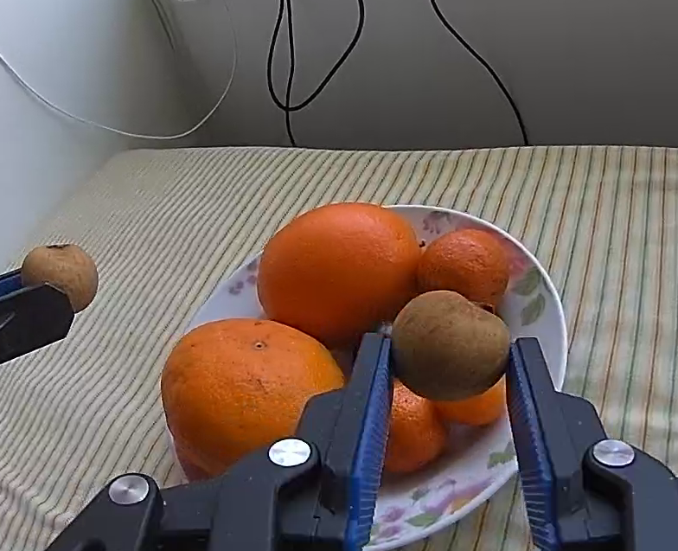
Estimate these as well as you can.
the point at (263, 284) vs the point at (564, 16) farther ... point at (564, 16)
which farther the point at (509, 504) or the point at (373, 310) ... point at (373, 310)
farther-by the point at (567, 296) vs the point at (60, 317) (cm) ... 8.7
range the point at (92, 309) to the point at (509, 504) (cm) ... 31.6
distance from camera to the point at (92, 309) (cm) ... 37.0
